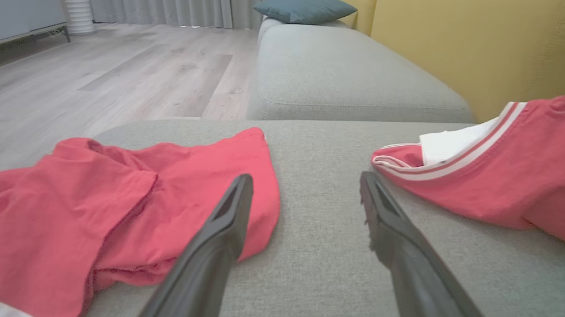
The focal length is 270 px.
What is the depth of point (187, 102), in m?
1.376
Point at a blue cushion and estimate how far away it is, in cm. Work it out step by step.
Location: (304, 6)
Opposite edges: (254, 6), (356, 10)
Apparent span = √((356 - 254)² + (10 - 6)²) = 102 px
Real span ≈ 64.0 cm
Distance from the camera = focal length · real span / apparent span = 270 · 64.0 / 102 = 169.4 cm
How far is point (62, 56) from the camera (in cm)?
195.6
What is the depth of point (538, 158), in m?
0.220
